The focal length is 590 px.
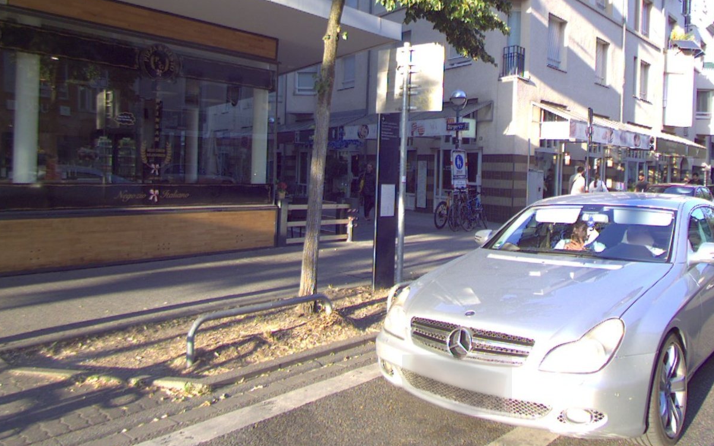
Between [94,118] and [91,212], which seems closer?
[91,212]

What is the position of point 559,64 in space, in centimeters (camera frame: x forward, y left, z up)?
(1934, -683, 514)

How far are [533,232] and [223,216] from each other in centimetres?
577

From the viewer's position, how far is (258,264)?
29.6 feet

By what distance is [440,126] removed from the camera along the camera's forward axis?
705 inches

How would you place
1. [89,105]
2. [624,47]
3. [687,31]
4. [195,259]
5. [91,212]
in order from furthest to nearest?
[687,31] > [624,47] > [89,105] > [195,259] > [91,212]

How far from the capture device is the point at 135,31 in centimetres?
839

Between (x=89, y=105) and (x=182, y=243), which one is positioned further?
(x=89, y=105)

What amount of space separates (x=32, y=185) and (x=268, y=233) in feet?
12.5

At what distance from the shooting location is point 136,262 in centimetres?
871

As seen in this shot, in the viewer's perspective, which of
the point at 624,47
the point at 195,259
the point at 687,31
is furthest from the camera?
the point at 687,31

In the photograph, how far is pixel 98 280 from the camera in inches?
296

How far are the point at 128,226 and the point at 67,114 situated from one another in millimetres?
10426

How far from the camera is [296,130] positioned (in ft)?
88.7

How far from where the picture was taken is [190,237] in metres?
9.41

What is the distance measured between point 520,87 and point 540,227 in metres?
12.2

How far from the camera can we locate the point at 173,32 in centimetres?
892

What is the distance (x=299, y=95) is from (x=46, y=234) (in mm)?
21127

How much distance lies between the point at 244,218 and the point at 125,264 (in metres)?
2.20

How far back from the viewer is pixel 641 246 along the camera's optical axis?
15.8 feet

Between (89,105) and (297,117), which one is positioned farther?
(297,117)

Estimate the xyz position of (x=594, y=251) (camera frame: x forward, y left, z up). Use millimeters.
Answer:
(5188, -2096, -241)

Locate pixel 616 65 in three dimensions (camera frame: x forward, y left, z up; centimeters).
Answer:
(2234, -1013, 594)
